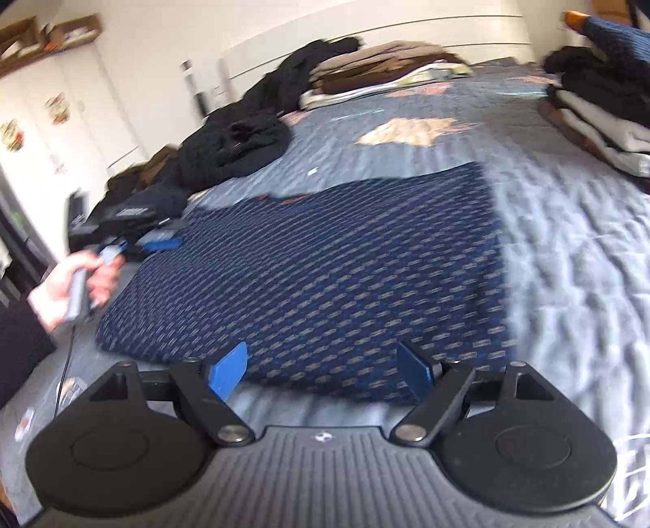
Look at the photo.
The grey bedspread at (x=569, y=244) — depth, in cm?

about 21.2 cm

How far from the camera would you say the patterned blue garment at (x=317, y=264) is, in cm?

about 27.4 cm

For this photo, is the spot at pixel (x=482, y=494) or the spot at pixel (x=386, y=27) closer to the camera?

the spot at pixel (x=482, y=494)

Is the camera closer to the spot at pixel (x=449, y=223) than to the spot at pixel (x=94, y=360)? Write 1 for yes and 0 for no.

1

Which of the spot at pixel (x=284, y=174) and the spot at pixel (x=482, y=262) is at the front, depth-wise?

the spot at pixel (x=482, y=262)

